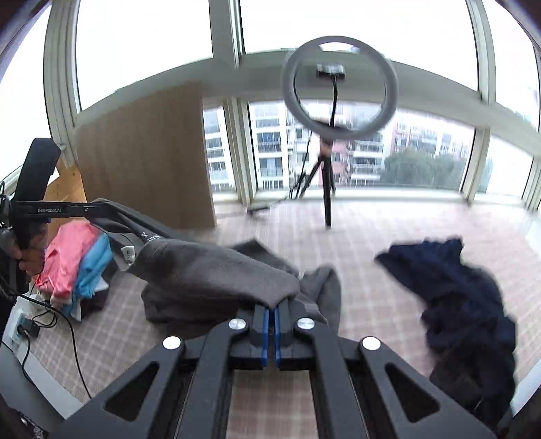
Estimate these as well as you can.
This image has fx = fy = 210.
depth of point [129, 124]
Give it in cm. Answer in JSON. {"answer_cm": 48.4}
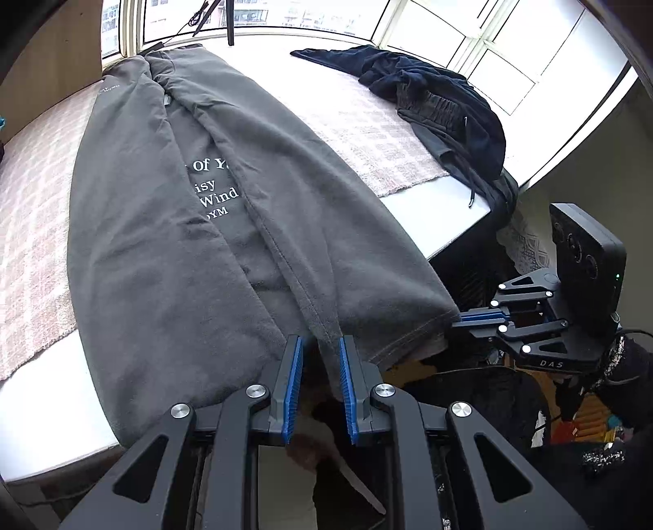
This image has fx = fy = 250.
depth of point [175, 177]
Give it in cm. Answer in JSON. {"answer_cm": 15.3}
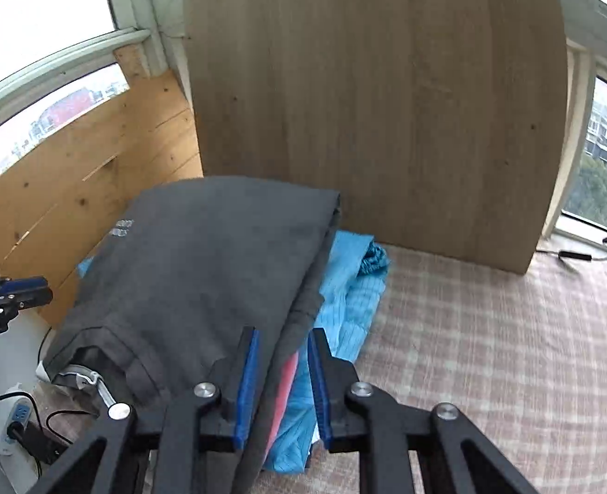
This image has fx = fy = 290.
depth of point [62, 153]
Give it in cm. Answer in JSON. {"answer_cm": 28.1}
